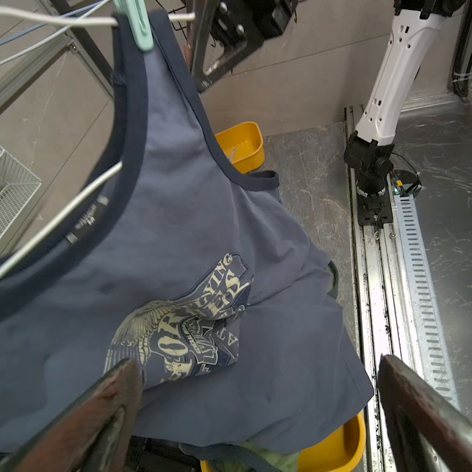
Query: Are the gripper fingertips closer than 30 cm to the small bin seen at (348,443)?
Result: no
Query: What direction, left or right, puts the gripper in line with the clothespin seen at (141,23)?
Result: left
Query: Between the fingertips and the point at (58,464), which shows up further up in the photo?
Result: the fingertips
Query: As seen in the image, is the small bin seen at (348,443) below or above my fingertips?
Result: below
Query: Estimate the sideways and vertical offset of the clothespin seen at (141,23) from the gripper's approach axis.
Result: left by 8.4 cm, up by 12.4 cm
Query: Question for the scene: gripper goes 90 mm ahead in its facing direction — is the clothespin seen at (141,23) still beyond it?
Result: yes
